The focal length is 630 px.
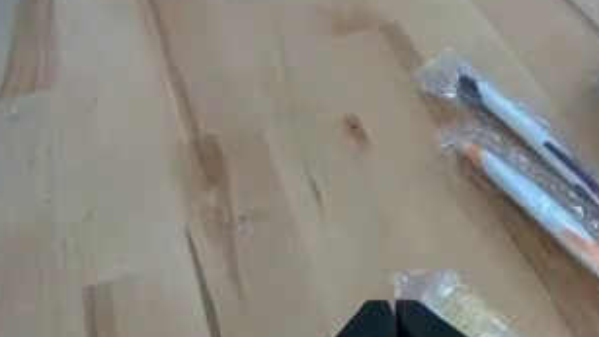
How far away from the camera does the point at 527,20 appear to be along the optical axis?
1.084ft

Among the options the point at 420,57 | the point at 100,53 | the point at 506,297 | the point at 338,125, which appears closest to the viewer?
the point at 506,297

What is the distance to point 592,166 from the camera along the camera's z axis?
10.15 inches

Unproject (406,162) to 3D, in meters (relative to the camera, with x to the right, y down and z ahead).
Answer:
(0.047, -0.002, 0.274)

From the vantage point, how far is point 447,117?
11.38 inches

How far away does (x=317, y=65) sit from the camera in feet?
1.062

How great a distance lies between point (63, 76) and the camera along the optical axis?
1.109 ft

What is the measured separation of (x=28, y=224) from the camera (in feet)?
0.895

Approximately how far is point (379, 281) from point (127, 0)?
9.33 inches

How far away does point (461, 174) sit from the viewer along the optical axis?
0.266 m

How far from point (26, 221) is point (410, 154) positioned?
16.6cm

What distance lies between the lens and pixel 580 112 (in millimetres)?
283

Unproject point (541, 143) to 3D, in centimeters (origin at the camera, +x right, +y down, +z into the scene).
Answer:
(10.2, -1.1, 26.3)

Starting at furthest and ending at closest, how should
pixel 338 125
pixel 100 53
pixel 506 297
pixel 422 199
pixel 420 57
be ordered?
1. pixel 100 53
2. pixel 420 57
3. pixel 338 125
4. pixel 422 199
5. pixel 506 297

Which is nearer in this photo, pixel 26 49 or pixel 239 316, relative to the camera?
pixel 239 316

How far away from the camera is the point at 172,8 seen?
371 mm

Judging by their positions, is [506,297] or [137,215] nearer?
[506,297]

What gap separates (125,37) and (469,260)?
224mm

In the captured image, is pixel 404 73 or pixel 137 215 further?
pixel 404 73

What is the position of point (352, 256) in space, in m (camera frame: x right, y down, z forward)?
(0.021, 0.034, 0.244)

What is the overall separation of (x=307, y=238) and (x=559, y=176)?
10.5cm

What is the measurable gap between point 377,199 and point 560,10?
0.160m

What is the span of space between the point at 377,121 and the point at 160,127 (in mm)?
101
